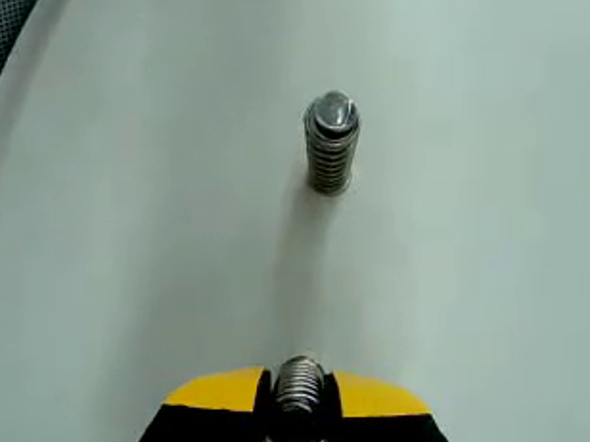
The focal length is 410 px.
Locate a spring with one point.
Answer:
(330,140)

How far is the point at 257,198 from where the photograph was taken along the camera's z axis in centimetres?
16.1

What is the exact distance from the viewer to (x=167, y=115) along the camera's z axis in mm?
170

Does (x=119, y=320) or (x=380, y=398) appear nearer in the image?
(x=380, y=398)

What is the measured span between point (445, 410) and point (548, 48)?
181 millimetres

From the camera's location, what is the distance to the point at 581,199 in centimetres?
15.4

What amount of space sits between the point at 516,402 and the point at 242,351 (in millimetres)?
116

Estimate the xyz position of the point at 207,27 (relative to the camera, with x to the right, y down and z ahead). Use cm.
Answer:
(-4.2, -9.3, 17.8)

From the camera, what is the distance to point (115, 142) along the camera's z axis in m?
0.17

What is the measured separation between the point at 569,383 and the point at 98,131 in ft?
0.80

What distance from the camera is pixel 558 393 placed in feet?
0.46

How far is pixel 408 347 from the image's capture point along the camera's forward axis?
0.15 m

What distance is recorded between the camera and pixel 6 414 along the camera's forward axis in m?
0.15

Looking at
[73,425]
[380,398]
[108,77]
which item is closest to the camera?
[380,398]

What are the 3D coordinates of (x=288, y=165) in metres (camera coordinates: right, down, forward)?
(-0.003, -0.022, 0.163)

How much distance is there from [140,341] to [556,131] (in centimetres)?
20.7

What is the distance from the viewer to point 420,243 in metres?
0.15

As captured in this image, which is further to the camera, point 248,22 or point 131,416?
point 248,22
